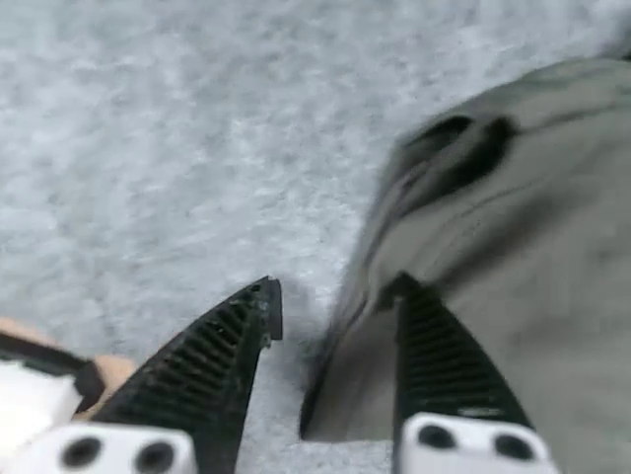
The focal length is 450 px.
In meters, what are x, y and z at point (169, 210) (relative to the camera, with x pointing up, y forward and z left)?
(0.005, 0.116, 0.036)

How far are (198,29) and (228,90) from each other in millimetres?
14

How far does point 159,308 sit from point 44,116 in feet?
0.19

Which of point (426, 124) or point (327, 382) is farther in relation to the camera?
point (327, 382)

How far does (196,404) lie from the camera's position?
0.09 metres

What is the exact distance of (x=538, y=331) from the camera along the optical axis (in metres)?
0.12

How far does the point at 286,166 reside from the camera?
0.11 meters

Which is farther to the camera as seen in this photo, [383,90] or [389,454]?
[389,454]

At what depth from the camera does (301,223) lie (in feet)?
0.39

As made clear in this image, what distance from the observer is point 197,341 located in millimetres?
102

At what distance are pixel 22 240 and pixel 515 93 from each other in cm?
12.8

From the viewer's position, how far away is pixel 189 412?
0.08 metres

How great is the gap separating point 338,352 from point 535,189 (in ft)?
0.23

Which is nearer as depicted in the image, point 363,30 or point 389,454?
point 363,30

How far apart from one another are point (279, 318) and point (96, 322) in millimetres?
54

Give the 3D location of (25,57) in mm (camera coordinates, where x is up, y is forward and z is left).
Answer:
(38, 99, 63)

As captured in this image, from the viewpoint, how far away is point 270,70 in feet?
0.33

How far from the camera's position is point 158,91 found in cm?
10.3

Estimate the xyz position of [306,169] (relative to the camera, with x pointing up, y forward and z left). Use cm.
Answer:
(1.5, 11.1, 0.1)

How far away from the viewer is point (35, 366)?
13.4cm
